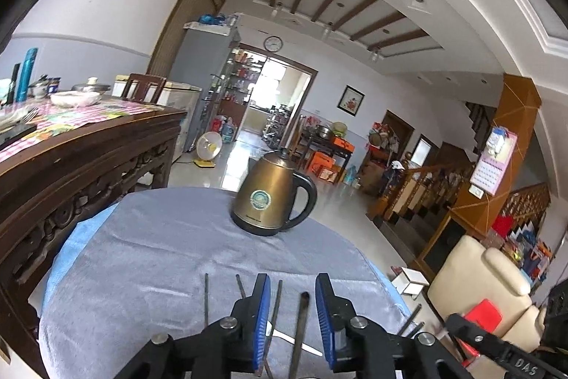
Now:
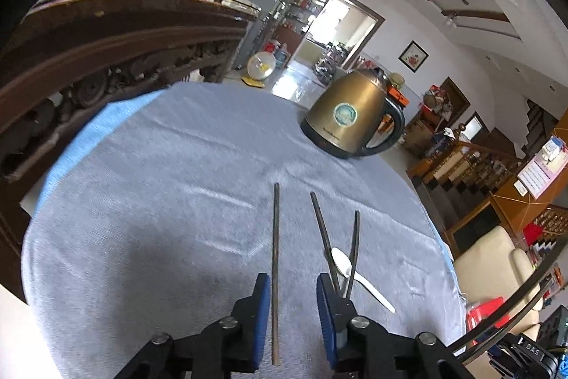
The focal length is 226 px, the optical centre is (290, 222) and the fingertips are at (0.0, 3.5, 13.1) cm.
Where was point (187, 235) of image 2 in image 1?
[145, 320]
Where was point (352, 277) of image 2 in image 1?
[273, 335]
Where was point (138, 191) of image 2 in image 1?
[110, 292]
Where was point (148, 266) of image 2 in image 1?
[123, 341]
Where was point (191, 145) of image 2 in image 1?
[141, 253]
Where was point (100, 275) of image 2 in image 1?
[93, 348]
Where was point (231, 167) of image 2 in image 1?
[171, 266]
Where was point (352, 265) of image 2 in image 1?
[273, 326]
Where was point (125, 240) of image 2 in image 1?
[107, 325]
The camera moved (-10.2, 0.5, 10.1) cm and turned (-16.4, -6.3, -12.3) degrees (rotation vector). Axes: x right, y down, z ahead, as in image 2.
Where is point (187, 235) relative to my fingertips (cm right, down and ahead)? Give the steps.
Match in image 1: (145, 320)
Lens distortion: too large to triangulate
Depth by eye: about 21.5 cm
Right of the camera: about -10.6 cm
Down from the camera: about 1.4 cm
Offset = (right, down, depth) - fingertips = (-10.6, 1.4, 21.5) - (0.0, 3.5, 13.1) = (-10.6, -2.1, 8.4) cm
Would the fingertips close on that exact spot? no
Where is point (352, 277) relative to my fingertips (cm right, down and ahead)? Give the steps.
Match in image 1: (273, 335)
Lens distortion: too large to triangulate
Depth by eye: about 28.6 cm
Right of the camera: about 8.2 cm
Down from the camera: about 7.3 cm
Offset = (right, down, depth) - fingertips = (8.2, 7.3, 28.6) - (0.0, 3.5, 13.1) = (8.2, 3.8, 15.5) cm
Would the fingertips close on that exact spot? no
